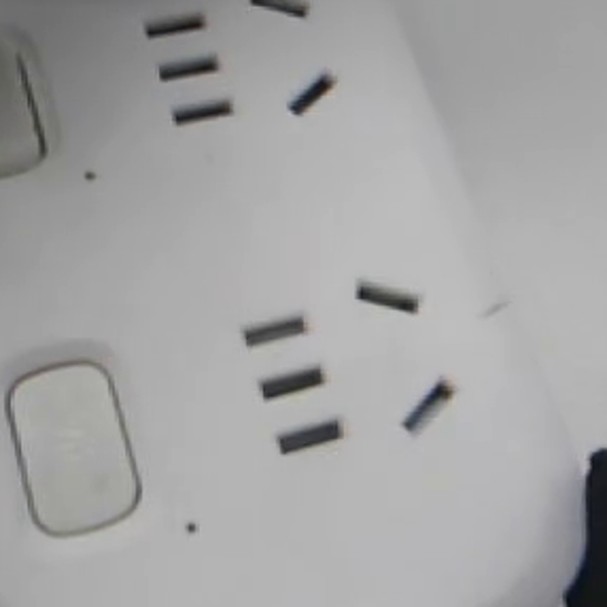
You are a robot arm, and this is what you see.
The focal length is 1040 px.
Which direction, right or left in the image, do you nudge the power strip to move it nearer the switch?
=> left
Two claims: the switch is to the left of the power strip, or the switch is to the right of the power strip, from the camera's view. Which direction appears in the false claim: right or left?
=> right
